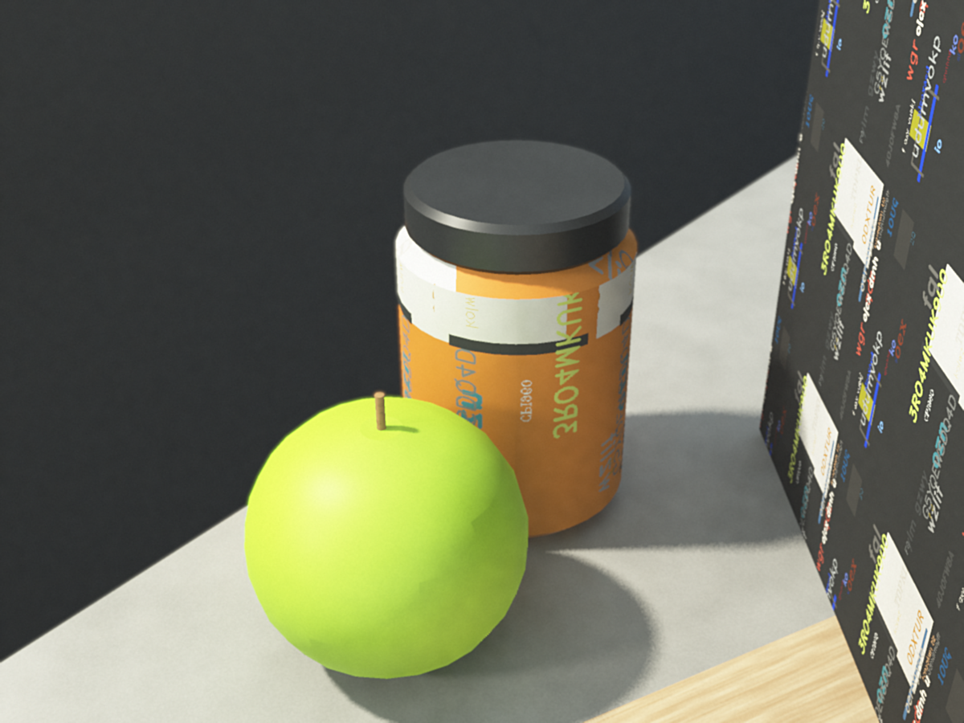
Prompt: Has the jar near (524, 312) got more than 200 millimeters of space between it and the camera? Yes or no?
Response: Yes.

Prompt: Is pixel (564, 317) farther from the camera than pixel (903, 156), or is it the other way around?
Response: pixel (564, 317)

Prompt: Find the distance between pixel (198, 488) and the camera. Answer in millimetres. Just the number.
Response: 717

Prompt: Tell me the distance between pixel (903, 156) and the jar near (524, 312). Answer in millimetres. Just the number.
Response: 105

